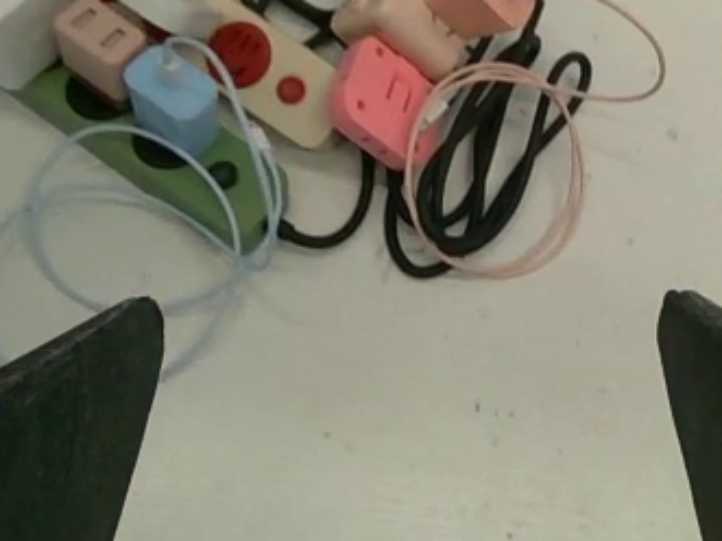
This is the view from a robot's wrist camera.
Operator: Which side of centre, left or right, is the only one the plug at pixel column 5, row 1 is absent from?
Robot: Right
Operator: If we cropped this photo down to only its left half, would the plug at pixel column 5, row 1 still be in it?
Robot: Yes
